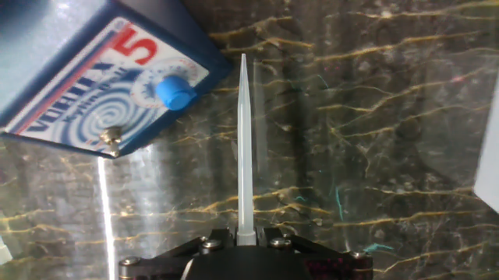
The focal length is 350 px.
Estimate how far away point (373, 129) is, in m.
0.300
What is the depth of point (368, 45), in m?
0.289
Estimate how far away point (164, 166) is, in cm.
33.2
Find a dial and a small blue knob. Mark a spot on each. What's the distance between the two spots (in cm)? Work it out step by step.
Dial: pixel (179, 66), depth ≈ 24.0 cm
Small blue knob: pixel (175, 92), depth ≈ 23.4 cm
Difference across the image ≈ 1.9 cm
Depth difference = 24.0 - 23.4 = 0.6 cm
Total distance = √(difference across the image² + depth difference²) = √(1.9² + 0.6²) = 2.0 cm
